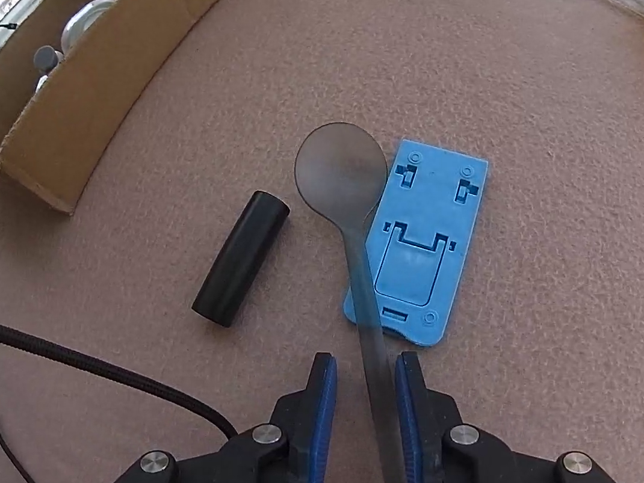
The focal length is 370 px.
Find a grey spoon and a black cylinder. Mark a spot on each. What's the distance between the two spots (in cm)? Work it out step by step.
Grey spoon: pixel (356, 234), depth ≈ 13.8 cm
Black cylinder: pixel (242, 267), depth ≈ 12.9 cm
Offset in the image plane ≈ 4.3 cm
Depth offset = 13.8 - 12.9 = 0.9 cm
Straight-line distance = √(offset in the image plane² + depth offset²) = √(4.3² + 0.9²) = 4.4 cm
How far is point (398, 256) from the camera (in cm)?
13.3
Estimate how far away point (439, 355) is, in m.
0.127
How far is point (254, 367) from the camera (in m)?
0.130
